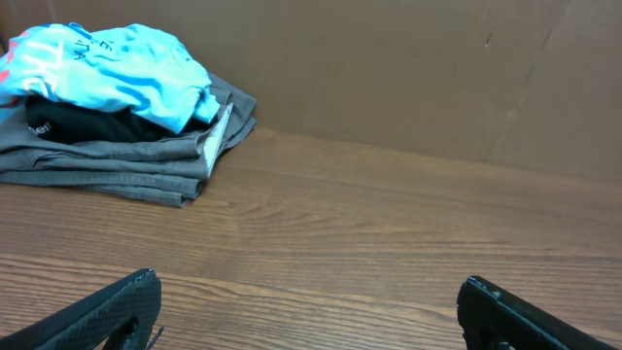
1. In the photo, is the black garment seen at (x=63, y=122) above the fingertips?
Yes.
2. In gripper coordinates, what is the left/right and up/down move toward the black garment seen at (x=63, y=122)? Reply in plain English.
It's 273 mm left and 27 mm down.
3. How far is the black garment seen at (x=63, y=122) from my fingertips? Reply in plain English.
The black garment is 380 mm away.
